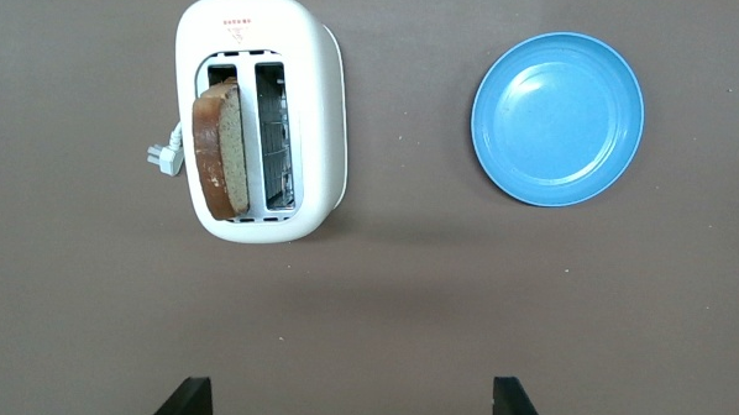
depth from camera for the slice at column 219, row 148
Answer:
35.5 cm.
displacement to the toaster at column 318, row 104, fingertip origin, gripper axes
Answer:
Left: 4.9 cm, up: 12.9 cm, forward: 26.9 cm.
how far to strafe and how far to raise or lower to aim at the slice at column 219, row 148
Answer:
Left: 11.3 cm, up: 8.8 cm.
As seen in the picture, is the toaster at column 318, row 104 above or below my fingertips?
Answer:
Above.
